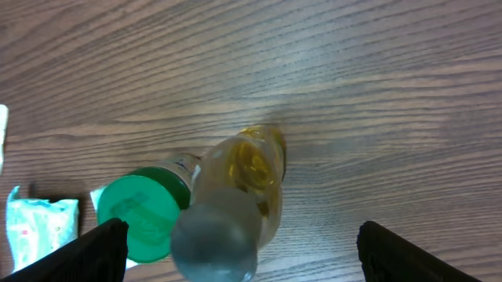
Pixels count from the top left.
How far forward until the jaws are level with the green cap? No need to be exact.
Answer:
7 cm
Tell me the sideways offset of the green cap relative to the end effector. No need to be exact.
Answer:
Left by 8 cm
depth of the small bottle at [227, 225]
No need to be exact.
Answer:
8 cm
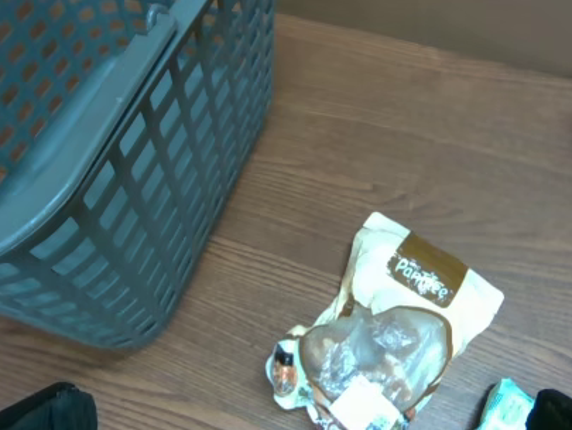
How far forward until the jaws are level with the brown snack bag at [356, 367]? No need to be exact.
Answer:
23 cm
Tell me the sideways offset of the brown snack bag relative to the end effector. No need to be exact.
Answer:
Right by 4 cm
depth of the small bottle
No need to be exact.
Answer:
39 cm
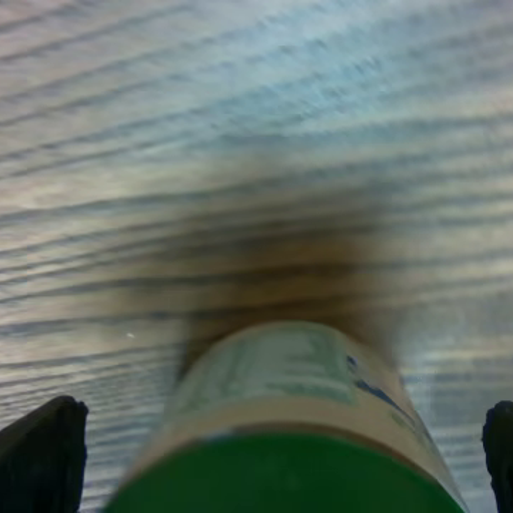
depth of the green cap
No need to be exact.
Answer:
6 cm
